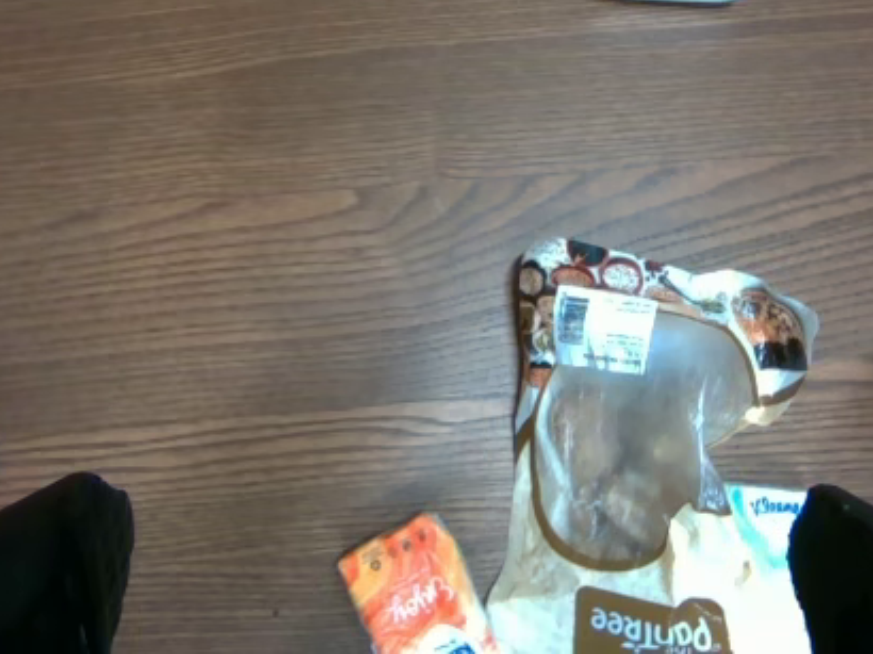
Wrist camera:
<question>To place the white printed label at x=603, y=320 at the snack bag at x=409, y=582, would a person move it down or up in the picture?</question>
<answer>down</answer>
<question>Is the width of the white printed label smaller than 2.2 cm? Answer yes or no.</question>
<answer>No.</answer>
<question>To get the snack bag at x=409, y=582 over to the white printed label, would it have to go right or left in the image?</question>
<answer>right</answer>
